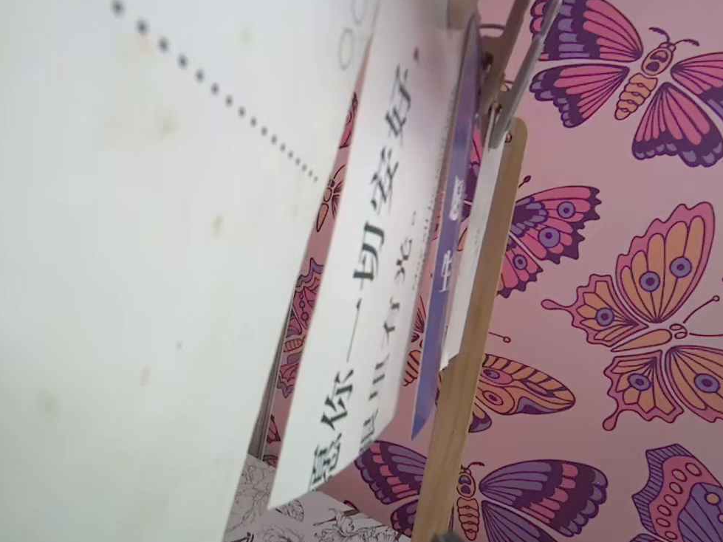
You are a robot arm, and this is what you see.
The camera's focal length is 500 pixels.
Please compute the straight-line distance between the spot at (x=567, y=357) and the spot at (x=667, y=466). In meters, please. 0.152 m
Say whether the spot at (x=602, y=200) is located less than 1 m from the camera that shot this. Yep
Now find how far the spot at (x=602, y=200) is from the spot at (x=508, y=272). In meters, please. 0.134 m
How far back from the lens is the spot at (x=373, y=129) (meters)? 0.130 m
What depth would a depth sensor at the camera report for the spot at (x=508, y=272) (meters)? 0.707 m
